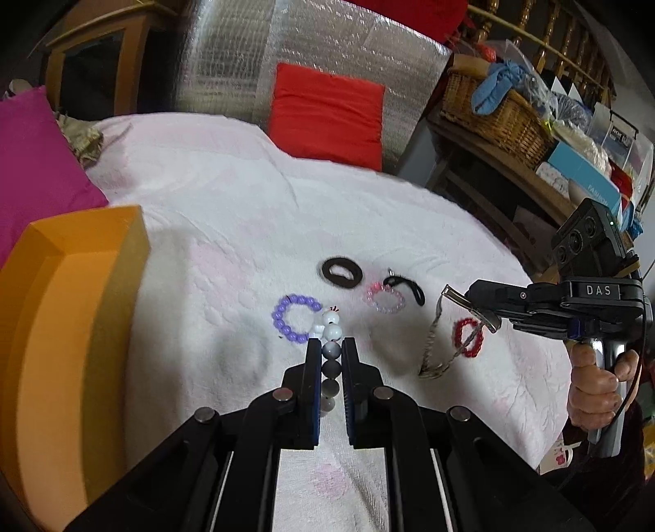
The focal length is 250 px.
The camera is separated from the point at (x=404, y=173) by 111 cm.
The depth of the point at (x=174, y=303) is 21 cm.
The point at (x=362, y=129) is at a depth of 72 cm.
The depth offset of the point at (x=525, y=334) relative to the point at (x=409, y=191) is -28 cm.
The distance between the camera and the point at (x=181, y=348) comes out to 18 cm.
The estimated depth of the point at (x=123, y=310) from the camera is 16 cm.
